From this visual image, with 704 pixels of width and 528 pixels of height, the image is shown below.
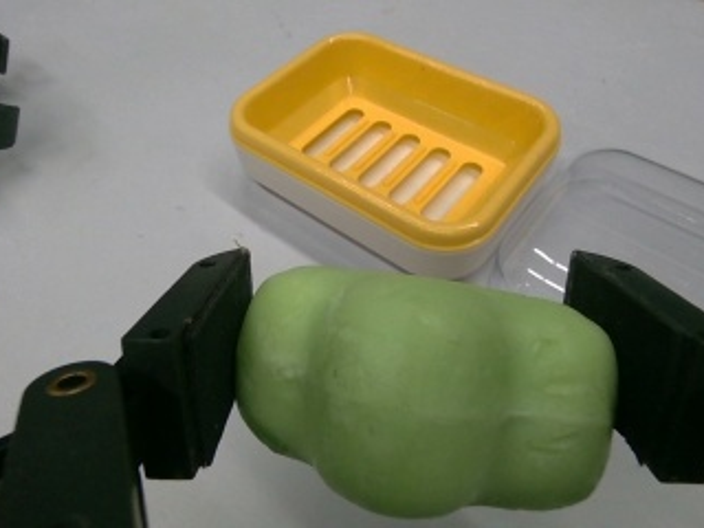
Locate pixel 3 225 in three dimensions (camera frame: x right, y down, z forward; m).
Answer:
(-0.167, -0.018, 0.232)

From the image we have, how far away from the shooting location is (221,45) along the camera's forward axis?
0.312m

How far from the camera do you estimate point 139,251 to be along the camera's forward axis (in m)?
0.217

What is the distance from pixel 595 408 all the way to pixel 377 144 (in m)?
0.185

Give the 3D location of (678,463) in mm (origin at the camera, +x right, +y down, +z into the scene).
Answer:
(48, 29, 68)

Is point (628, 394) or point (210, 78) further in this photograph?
point (210, 78)

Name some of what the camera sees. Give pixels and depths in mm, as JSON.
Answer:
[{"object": "yellow soap dish", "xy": [397, 141], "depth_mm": 236}, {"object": "green soap bar", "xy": [423, 403], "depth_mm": 62}]

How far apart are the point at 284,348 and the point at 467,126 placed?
18.3 cm

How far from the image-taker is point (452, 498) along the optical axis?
0.064m

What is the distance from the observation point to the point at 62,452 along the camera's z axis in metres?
0.053

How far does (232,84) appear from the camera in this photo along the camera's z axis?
286mm

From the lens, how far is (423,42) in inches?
11.75

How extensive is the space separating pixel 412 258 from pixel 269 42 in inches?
8.10

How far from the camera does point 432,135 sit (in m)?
0.235

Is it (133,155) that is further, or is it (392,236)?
(133,155)

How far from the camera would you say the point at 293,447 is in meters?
0.077

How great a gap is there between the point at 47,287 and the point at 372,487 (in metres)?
0.199

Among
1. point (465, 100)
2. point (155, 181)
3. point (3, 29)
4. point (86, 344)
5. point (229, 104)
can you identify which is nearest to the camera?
point (86, 344)
